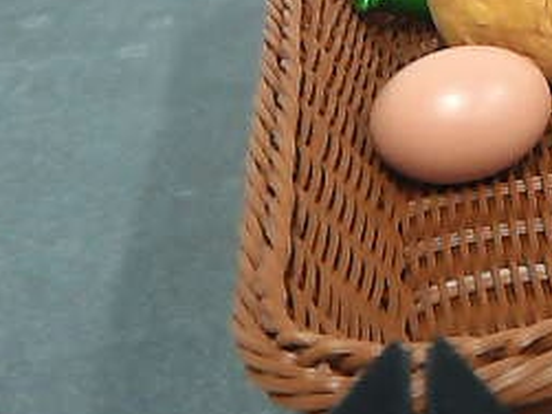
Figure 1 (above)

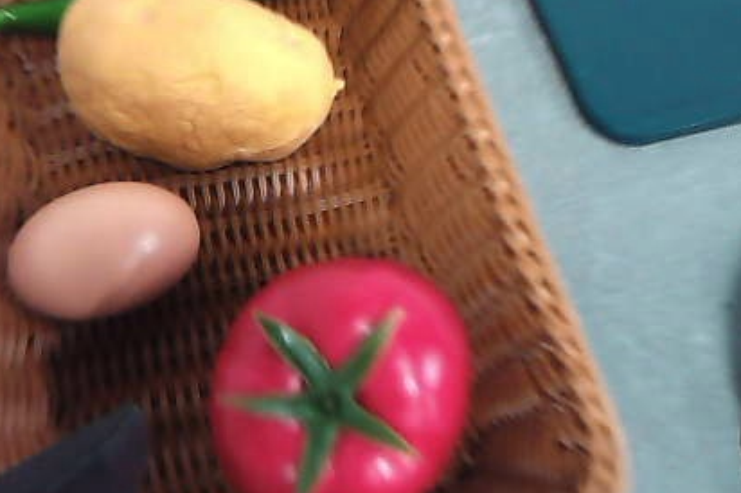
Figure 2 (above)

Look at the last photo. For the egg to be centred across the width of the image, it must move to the right.
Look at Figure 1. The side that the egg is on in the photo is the right.
